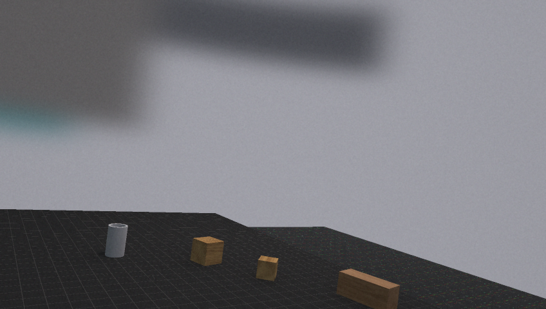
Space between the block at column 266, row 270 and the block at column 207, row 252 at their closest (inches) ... 3.4
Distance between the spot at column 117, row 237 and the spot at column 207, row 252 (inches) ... 6.9
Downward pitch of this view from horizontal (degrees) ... 0
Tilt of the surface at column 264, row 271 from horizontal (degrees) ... 90
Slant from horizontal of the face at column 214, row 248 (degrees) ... 90
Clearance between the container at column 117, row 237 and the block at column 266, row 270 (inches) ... 10.5
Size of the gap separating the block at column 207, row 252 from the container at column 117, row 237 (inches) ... 5.1
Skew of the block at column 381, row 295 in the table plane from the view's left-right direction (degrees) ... 44
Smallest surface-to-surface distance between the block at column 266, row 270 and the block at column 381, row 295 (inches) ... 4.6
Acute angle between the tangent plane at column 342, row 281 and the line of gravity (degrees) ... 0
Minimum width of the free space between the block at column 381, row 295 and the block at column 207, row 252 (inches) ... 9.7
